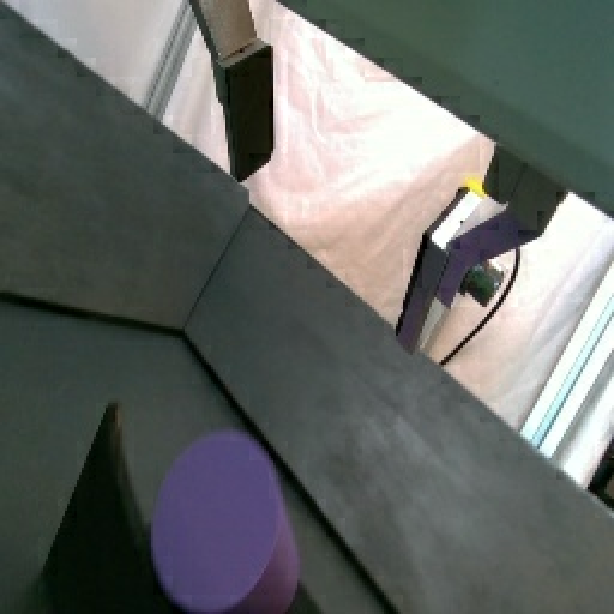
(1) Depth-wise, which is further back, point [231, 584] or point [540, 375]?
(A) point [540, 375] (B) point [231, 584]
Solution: (A)
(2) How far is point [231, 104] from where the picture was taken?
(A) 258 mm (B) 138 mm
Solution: (B)
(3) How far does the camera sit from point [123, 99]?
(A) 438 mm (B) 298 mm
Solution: (A)
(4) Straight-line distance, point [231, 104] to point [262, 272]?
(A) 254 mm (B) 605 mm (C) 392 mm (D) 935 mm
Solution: (C)
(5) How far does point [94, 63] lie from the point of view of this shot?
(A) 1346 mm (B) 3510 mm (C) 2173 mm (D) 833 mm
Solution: (D)
